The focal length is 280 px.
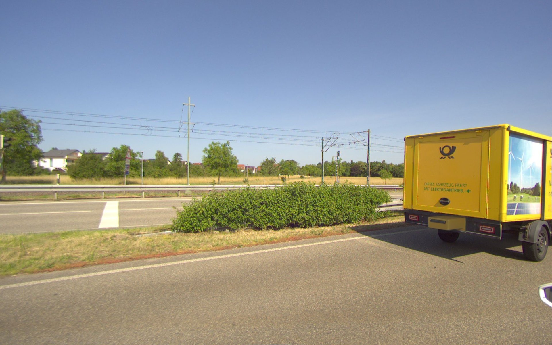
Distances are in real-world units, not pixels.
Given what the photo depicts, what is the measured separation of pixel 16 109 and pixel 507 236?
4665 cm

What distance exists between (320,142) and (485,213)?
134ft

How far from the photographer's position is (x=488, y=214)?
4318 millimetres

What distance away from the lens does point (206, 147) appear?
4213cm

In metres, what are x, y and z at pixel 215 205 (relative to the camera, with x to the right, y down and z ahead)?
(-1.73, 0.81, 7.78)

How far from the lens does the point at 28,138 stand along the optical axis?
115 feet

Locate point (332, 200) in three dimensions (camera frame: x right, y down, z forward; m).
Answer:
(1.73, 0.80, 9.04)

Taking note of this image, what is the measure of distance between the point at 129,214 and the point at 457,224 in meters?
9.99

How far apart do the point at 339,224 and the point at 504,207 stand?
3.95 meters

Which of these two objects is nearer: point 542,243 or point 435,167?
point 435,167

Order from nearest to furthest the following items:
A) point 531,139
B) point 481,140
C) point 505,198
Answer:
1. point 481,140
2. point 505,198
3. point 531,139

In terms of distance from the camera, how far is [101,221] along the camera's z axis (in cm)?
878

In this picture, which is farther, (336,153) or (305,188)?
(336,153)

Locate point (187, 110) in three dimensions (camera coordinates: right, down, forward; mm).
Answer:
(-8237, -5615, 25696)

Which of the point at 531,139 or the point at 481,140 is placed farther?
the point at 531,139

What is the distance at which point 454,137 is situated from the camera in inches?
161

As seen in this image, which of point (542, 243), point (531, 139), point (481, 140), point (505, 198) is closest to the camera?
point (481, 140)

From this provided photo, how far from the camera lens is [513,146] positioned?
15.5 feet

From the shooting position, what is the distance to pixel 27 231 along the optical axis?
678 cm

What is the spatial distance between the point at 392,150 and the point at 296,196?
4.03 m

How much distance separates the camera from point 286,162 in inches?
1911

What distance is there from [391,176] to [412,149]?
578 millimetres

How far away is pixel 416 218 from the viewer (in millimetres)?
4597
